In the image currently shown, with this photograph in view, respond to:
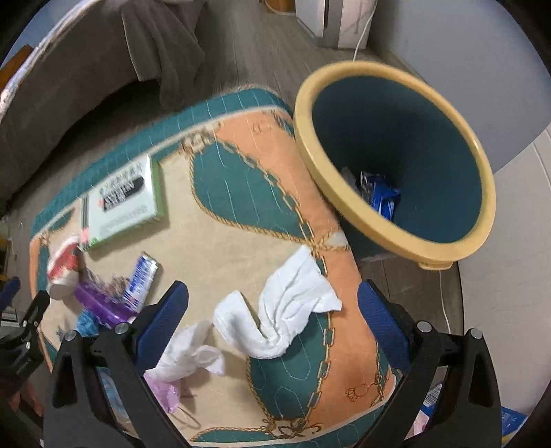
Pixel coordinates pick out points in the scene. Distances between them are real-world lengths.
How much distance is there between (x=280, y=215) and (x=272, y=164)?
5.0 centimetres

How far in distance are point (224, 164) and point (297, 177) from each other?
0.071 metres

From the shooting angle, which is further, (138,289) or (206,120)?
(206,120)

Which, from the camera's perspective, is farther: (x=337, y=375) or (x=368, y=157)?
(x=368, y=157)

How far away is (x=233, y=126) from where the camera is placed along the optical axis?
204 millimetres

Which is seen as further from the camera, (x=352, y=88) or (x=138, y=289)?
(x=352, y=88)

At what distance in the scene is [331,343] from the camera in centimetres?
14.1

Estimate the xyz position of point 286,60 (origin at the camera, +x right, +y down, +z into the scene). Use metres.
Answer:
(0.050, -0.594, 0.594)

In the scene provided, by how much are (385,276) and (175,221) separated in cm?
38.5

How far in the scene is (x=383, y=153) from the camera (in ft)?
1.081

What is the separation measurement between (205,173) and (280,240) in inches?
3.87

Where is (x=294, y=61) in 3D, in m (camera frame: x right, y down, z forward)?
(0.078, -0.585, 0.589)

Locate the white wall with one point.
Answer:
[510, 276]

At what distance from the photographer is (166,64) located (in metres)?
0.414

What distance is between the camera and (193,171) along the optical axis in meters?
0.196

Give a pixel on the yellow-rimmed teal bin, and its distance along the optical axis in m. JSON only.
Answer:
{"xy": [406, 241], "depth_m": 0.131}

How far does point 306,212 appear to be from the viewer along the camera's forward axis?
0.563 ft

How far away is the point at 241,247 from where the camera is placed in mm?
171

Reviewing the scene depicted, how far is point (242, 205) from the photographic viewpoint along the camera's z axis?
0.180m
